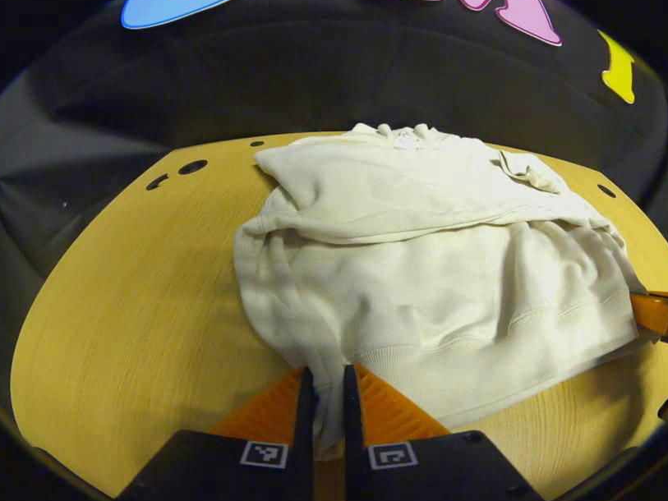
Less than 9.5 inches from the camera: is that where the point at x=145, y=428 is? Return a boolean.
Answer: true
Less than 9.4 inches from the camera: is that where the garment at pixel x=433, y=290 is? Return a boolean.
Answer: true
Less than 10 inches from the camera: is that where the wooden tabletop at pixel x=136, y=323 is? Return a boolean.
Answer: true
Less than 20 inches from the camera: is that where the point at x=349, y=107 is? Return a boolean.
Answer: true
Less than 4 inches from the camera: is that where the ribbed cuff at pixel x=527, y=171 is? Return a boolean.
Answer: false
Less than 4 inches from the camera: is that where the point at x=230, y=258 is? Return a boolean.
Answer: false
